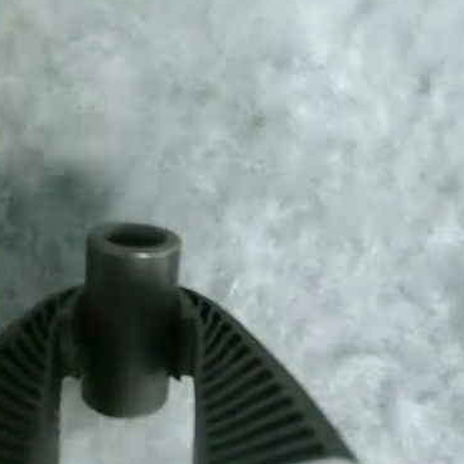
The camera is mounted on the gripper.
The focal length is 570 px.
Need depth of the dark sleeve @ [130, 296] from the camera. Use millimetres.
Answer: 107 mm
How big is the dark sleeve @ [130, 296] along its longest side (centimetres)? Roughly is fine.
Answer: 4 cm
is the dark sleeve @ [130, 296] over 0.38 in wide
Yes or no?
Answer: Yes
